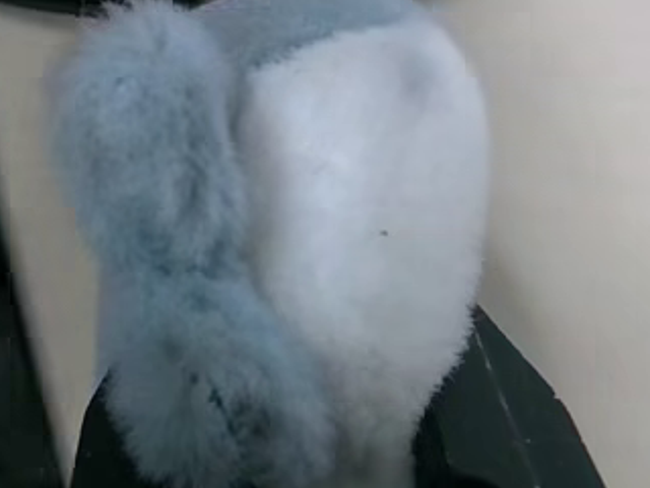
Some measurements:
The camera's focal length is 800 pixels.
The scene depth at the fluffy grey-blue tag @ [287, 194] is six centimetres.
The scene depth at the spot at [167, 66] is six centimetres.
The scene depth at the spot at [120, 387] is six centimetres.
The scene depth at the spot at [460, 328] is seven centimetres.
The scene depth at the spot at [334, 458] is six centimetres.
The scene depth at the spot at [319, 334] is six centimetres.
In the real scene, the fluffy grey-blue tag @ [287, 194] and the spot at [120, 387] are separated by two centimetres, point to point.
From where the picture was taken, the spot at [230, 149] is about six centimetres away.
